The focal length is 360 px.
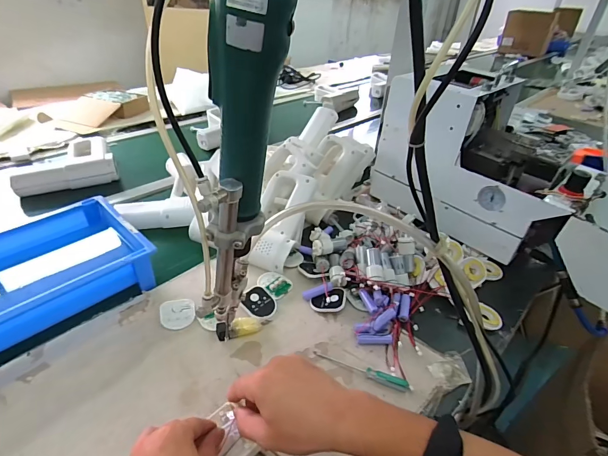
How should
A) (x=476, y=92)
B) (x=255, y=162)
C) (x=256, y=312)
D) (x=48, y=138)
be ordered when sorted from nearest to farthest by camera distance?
(x=255, y=162), (x=256, y=312), (x=476, y=92), (x=48, y=138)

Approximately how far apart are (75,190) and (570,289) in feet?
3.50

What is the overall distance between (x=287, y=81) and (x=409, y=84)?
4.204 ft

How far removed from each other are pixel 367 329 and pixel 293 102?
1.35 meters

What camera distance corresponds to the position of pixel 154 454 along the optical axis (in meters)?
0.30

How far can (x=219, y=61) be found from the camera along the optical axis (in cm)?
21.8

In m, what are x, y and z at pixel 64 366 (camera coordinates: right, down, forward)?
(-0.313, 0.181, 0.464)

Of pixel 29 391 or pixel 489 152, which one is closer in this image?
pixel 29 391

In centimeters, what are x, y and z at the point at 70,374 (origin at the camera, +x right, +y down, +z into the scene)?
(-29.9, 18.8, 45.6)

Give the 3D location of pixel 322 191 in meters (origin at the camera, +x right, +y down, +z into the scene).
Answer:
(0.039, -0.076, 0.747)

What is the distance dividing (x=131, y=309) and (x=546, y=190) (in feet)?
2.35

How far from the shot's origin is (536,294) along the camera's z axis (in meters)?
0.64

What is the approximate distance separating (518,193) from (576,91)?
2308 millimetres

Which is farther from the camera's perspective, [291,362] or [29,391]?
[29,391]

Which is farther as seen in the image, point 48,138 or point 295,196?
point 48,138

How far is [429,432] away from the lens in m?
0.29

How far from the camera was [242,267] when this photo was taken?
0.36 m

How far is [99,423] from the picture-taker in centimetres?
41.5

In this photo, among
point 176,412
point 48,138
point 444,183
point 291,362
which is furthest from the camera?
point 48,138

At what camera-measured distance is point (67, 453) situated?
387 mm

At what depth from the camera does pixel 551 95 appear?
211.9 cm

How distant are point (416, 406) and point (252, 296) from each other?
0.28 metres

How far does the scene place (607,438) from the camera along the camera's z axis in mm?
815
